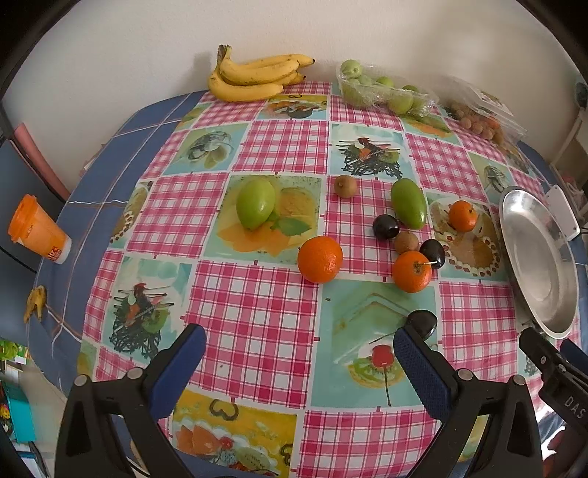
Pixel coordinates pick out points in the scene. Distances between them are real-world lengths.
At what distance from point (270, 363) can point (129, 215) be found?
10.73 inches

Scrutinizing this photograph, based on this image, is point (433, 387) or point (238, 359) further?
point (238, 359)

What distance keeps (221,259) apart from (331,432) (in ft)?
0.613

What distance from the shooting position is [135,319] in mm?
188

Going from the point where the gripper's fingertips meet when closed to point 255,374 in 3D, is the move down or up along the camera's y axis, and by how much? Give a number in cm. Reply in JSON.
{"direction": "down", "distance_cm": 6.0}

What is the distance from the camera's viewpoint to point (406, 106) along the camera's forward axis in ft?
0.945

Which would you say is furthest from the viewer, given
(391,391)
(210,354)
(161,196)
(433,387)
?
(161,196)

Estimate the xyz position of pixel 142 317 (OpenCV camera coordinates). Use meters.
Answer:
(-0.162, 0.061, 0.189)

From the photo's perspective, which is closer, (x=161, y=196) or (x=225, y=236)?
(x=225, y=236)

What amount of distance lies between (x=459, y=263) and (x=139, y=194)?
16.76 inches

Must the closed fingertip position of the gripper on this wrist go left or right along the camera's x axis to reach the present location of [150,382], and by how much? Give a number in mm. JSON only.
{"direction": "left", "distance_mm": 50}

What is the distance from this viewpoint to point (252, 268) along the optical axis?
0.681 feet

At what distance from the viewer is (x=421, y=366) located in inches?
2.90

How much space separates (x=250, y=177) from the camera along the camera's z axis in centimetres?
25.6

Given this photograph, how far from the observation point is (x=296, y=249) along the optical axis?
214 mm

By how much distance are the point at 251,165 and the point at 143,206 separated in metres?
0.162

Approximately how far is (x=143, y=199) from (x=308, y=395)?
31.8 centimetres

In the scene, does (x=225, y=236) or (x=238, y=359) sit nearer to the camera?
(x=238, y=359)

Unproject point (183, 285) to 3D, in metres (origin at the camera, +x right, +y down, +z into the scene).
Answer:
(-0.113, 0.027, 0.203)

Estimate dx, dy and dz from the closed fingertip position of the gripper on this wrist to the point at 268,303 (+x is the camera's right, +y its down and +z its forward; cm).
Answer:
(-2.5, 0.4, 6.2)

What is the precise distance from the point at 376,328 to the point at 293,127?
29.1 cm

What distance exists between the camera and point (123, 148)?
33.9cm

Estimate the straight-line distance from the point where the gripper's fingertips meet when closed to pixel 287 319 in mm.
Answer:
59

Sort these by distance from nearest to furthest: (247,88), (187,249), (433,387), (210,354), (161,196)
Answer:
1. (433,387)
2. (210,354)
3. (187,249)
4. (161,196)
5. (247,88)

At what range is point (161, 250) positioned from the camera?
221mm

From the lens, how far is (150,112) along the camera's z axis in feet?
1.327

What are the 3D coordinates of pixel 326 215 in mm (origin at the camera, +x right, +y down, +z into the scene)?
(29, -45, 229)
